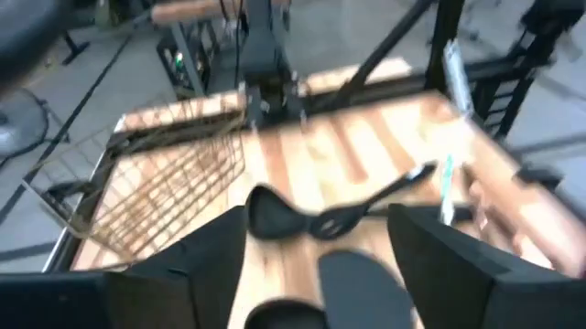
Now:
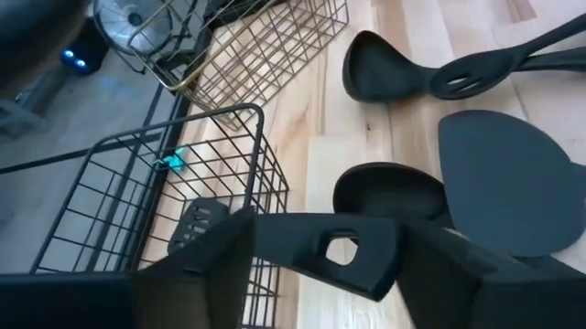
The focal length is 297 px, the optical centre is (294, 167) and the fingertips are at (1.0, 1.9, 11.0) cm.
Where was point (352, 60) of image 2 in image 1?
[252, 206]
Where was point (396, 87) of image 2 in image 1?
[285, 228]
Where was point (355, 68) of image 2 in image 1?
[254, 212]
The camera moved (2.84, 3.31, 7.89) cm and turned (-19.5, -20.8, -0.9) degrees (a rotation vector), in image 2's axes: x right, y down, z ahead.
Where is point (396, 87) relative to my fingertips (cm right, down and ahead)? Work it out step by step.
In image 1: (285, 228)
Lens distortion: small
Corrected for the turn = (285, 228) rotated by (19.5, 20.8, 0.9) degrees = (397, 126)
Shift in y = 126 − 87 = 39 px
Pixels from centre = 126 − 167 = -41 px
Depth = (focal length × move down − pixels from centre × move ahead) ÷ shift = (297 × 3.31 − (-41) × 7.89) ÷ 39 = (983.07 − (-323.49)) ÷ 39 = 1306.56 ÷ 39 = 33.5 cm
Right of the camera = (x − centre x) × depth ÷ focal length = (396 − 294) × 33.5 ÷ 297 = 11.5 cm
Down from the camera = (y − centre y) × depth ÷ focal length = (87 − 167) × 33.5 ÷ 297 = -9.0 cm
Offset = (right, down, depth) − fingertips = (11.5, -9.0, 33.5) − (1.0, 1.9, 11.0) = (10.5, -10.9, 22.5) cm
Would closing now pinch that exact spot? no
